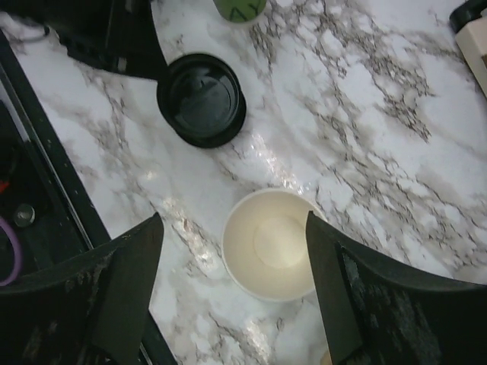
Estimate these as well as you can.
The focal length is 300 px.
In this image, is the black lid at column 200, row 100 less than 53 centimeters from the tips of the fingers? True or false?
True
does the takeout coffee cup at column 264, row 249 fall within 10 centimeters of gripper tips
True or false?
False
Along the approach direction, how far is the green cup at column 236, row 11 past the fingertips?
About 30.8 centimeters
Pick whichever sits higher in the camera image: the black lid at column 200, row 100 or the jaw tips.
The black lid at column 200, row 100
